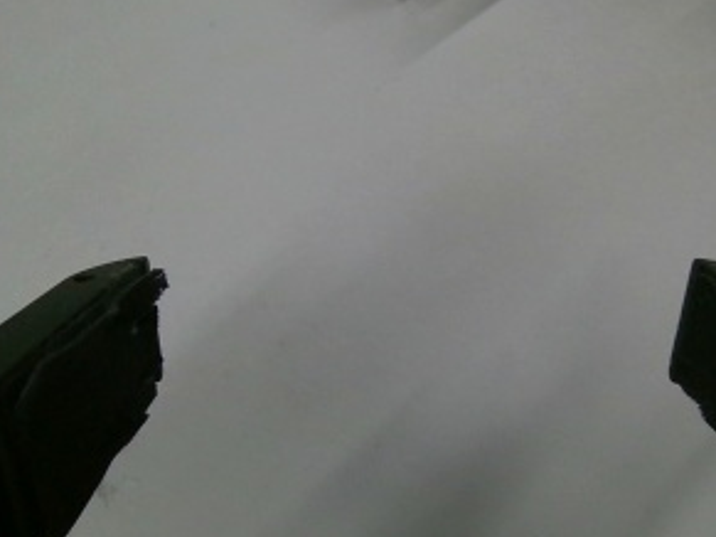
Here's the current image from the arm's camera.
Could you figure out which of the surface at (552, 190) and the surface at (173, 481) is farther away?
Of the surface at (552, 190) and the surface at (173, 481), the one with the larger depth is the surface at (552, 190).

How far from the camera would you say the surface at (296, 338) is in m?
Looking through the camera, the surface at (296, 338) is about 0.157 meters away.

Estimate the camera's range to the surface at (33, 28). Report lengths in m.
The distance between the camera and the surface at (33, 28) comes out to 0.234 meters.

The surface at (552, 190) and the surface at (33, 28): distance in m?
The surface at (33, 28) lies at a distance from the surface at (552, 190) of about 0.226 meters.

Need the closer of the surface at (306, 360) and the surface at (33, 469) to the camera.
Of the surface at (306, 360) and the surface at (33, 469), nearest the camera position is the surface at (33, 469).

Please report the distance between the lens and the surface at (702, 434). Report lengths in m.
From the viewpoint of this photo, the surface at (702, 434) is 0.131 meters away.

